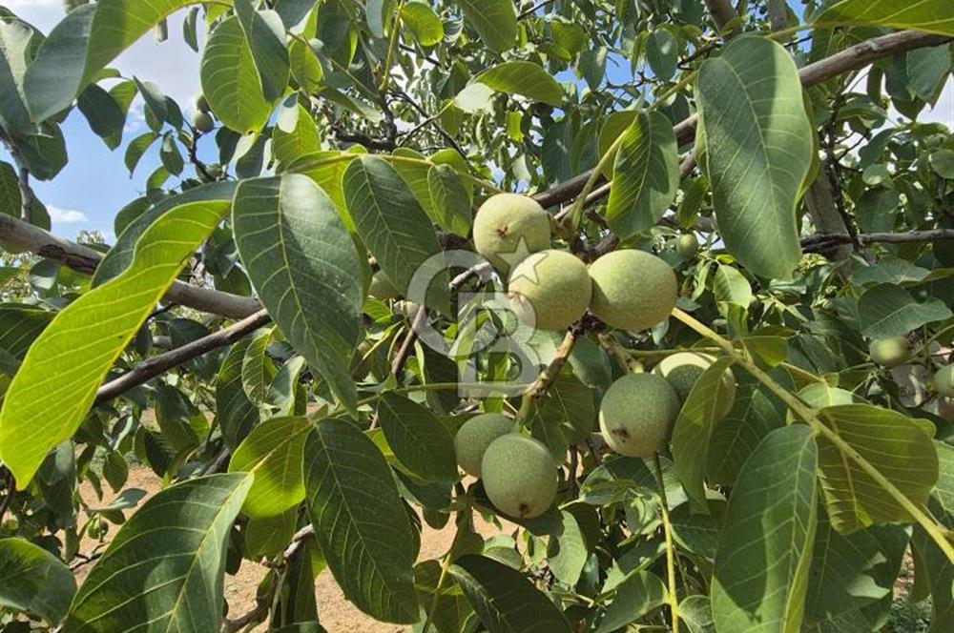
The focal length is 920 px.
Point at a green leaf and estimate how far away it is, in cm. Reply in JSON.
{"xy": [755, 151], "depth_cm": 46.5}
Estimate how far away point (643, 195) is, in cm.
57.2
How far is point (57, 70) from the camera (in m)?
0.520
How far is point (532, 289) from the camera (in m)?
0.535
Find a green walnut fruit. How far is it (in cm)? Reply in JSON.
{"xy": [632, 290], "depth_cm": 54.5}
